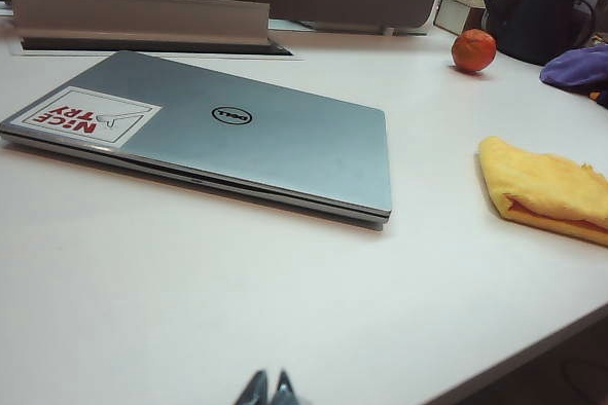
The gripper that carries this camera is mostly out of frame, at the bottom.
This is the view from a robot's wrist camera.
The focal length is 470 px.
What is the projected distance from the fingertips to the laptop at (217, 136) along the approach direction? 13.3 inches
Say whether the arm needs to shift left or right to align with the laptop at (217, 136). left
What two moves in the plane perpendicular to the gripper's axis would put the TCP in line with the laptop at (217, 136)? 3.4 inches left, then 2.9 inches down
